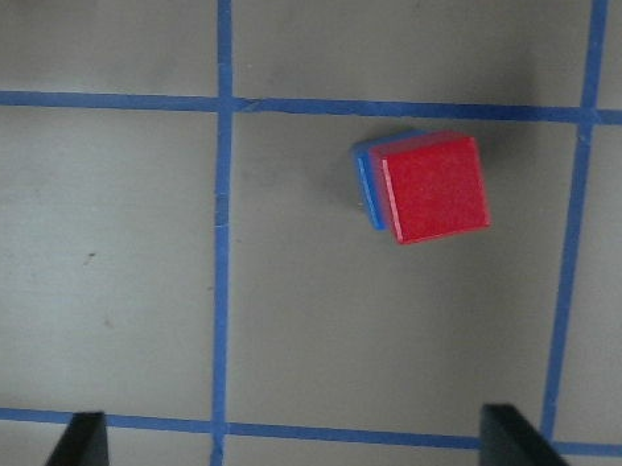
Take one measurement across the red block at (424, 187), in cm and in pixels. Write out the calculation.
Actual size ≈ 5.1 cm
Endpoints: (382, 196), (481, 175)
Apparent size = √((481 − 382)² + (196 − 175)²) = 101 px
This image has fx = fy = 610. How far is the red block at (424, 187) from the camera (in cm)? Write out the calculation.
Depth = focal length × actual size ÷ apparent size = 610 × 5.1 ÷ 101 = 30.8 cm
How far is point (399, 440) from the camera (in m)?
0.452
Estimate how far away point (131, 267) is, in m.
0.440
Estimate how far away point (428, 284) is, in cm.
42.9
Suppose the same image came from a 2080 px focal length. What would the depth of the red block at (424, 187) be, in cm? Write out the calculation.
Depth = focal length × actual size ÷ apparent size = 2080 × 5.1 ÷ 101 = 105.0 cm
